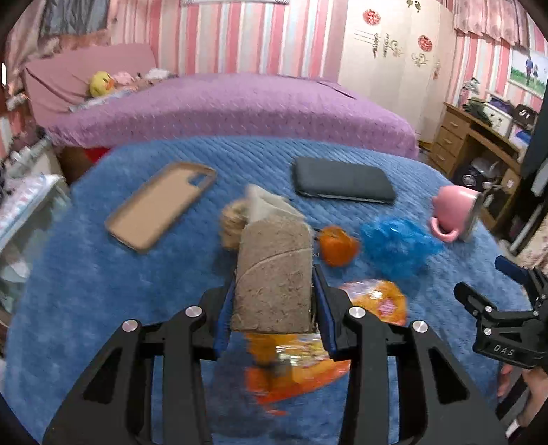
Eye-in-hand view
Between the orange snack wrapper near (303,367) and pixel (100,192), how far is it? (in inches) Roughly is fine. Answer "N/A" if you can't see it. About 13 inches.
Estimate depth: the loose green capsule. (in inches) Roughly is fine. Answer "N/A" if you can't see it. N/A
